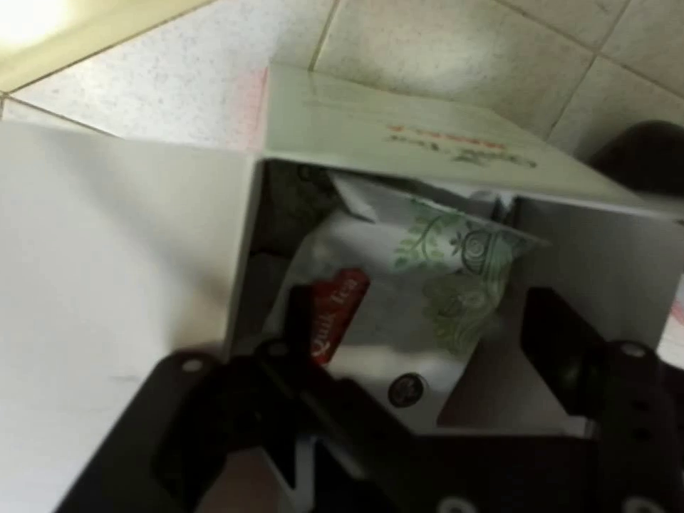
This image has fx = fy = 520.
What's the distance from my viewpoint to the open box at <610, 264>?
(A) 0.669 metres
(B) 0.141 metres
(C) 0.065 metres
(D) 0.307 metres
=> B
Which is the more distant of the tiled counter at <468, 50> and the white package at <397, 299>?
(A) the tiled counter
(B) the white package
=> A
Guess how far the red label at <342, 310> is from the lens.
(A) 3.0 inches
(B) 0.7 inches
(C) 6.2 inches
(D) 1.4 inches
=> C
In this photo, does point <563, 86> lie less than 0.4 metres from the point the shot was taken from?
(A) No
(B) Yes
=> B
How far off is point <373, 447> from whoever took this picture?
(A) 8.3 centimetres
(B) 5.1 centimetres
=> A
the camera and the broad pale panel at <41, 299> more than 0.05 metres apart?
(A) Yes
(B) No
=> A
